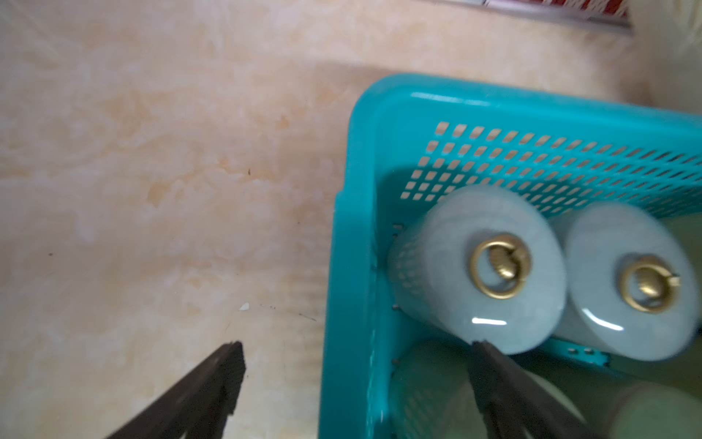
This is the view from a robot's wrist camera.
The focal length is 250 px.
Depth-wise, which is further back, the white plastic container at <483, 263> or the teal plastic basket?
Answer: teal plastic basket
